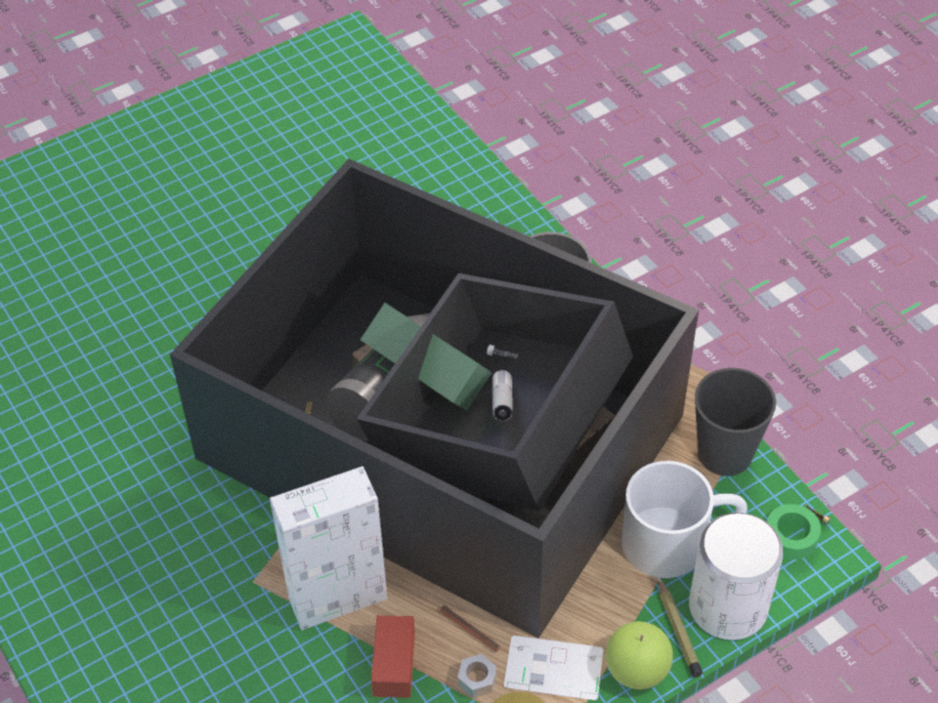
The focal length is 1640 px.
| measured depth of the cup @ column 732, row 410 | 1.65 m |
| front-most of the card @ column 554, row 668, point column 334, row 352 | the card @ column 554, row 668 |
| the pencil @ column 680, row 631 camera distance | 1.53 m |
